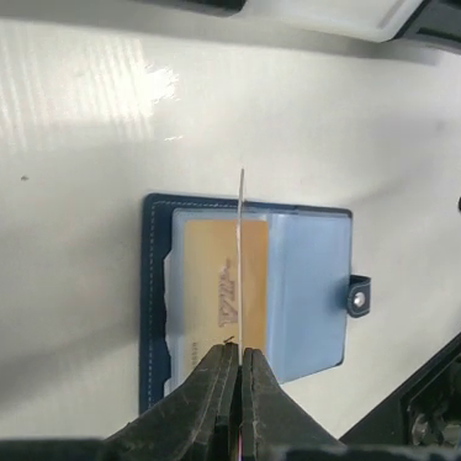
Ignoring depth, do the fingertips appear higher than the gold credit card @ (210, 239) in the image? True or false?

False.

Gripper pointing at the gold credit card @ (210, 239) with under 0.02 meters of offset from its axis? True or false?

false

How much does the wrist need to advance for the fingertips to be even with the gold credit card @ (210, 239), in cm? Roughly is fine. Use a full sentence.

Along where the gripper points, the separation between its tips and the gold credit card @ (210, 239) is 8 centimeters.

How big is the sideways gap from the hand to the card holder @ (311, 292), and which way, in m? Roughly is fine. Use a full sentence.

The arm's lateral step to align the jaws with the card holder @ (311, 292) is 0.03 meters to the right.

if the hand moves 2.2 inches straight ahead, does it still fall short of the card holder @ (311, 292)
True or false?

true

